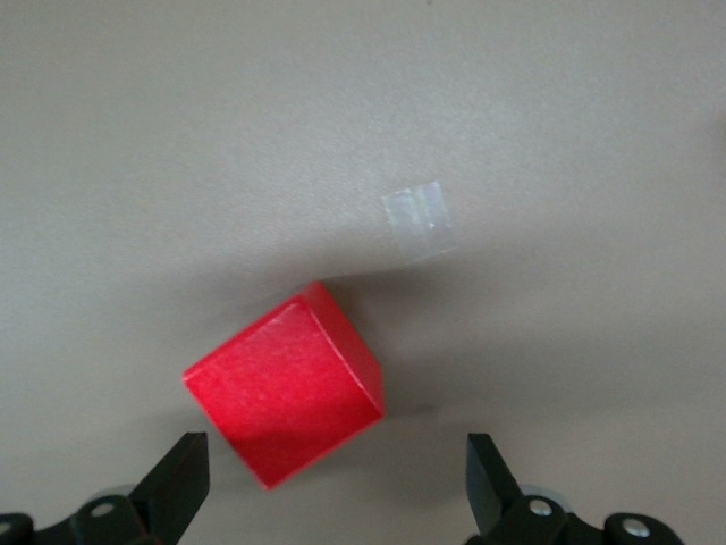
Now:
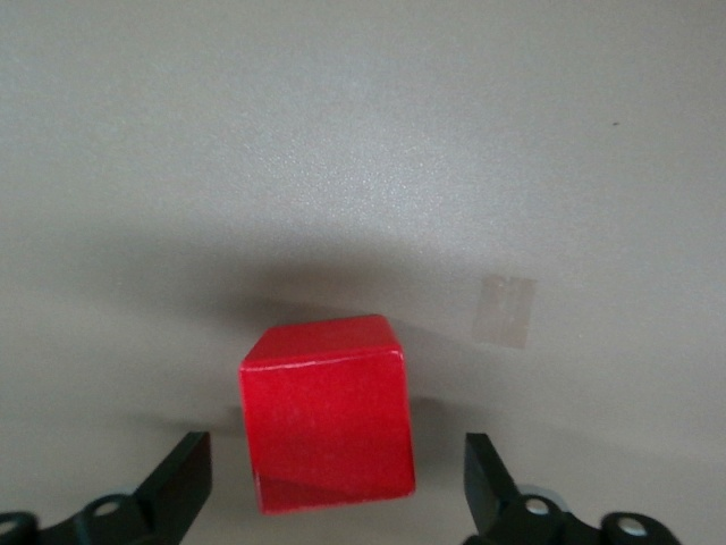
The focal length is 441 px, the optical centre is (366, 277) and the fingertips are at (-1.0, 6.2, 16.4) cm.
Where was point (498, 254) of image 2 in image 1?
[387, 175]
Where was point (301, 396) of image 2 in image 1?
[241, 378]
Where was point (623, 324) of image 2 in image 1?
[538, 176]
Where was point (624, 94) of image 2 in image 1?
out of view
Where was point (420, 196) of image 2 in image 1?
[291, 163]
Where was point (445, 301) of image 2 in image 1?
[362, 240]
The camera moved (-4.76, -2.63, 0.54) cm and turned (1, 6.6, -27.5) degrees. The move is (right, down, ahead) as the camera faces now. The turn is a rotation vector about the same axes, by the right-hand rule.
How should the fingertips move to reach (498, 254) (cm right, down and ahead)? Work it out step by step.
Same point in image 1: (387, 175)
Lens distortion: small
Corrected for the turn = (387, 175) rotated by (-1, -6.6, 27.5) degrees = (381, 192)
Disparity in x = 381 − 498 = -117 px
Pixels from centre = 381 − 366 = 15 px
Depth = (focal length × move right − pixels from centre × move ahead) ÷ disparity = (441 × (-4.76) − 15 × 0.54) ÷ (-117) = (-2099.16 − 8.1) ÷ (-117) = -2107.26 ÷ (-117) = 18.0 cm
Right of the camera = (x − centre x) × depth ÷ focal length = (498 − 366) × 18.0 ÷ 441 = 5.4 cm
Down from the camera = (y − centre y) × depth ÷ focal length = (254 − 277) × 18.0 ÷ 441 = -0.9 cm
Offset = (right, down, depth) − fingertips = (5.4, -0.9, 18.0) − (-1.0, 6.2, 16.4) = (6.4, -7.1, 1.6) cm
Between the fingers? no
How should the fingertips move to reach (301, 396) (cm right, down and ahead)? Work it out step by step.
Same point in image 1: (241, 378)
Lens distortion: small
Corrected for the turn = (241, 378) rotated by (-1, -6.6, 27.5) degrees = (149, 306)
Disparity in x = 149 − 301 = -152 px
Pixels from centre = 149 − 366 = -217 px
Depth = (focal length × move right − pixels from centre × move ahead) ÷ disparity = (441 × (-4.76) − (-217) × 0.54) ÷ (-152) = (-2099.16 − (-117.18)) ÷ (-152) = -1981.98 ÷ (-152) = 13.0 cm
Right of the camera = (x − centre x) × depth ÷ focal length = (301 − 366) × 13.0 ÷ 441 = -1.9 cm
Down from the camera = (y − centre y) × depth ÷ focal length = (396 − 277) × 13.0 ÷ 441 = 3.5 cm
Offset = (right, down, depth) − fingertips = (-1.9, 3.5, 13.0) − (-1.0, 6.2, 16.4) = (-0.9, -2.7, -3.4) cm
Between the fingers? no
